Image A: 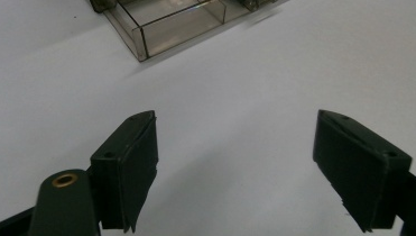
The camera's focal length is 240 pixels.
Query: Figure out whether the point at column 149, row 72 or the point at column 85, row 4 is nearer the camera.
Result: Closer: the point at column 149, row 72
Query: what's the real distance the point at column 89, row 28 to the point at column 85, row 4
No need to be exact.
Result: ~3 cm
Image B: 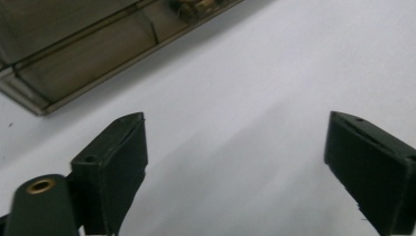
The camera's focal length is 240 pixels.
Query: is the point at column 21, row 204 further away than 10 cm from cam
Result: No
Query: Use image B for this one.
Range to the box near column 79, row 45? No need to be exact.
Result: Looks like 13 cm.
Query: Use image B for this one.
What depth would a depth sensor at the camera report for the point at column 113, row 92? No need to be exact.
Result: That's 15 cm.
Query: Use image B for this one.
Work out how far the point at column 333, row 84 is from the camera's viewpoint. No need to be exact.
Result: It's 15 cm away.
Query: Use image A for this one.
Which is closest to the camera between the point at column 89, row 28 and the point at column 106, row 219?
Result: The point at column 106, row 219 is closest.
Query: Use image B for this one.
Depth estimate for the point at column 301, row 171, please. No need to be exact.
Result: About 13 cm from the camera.
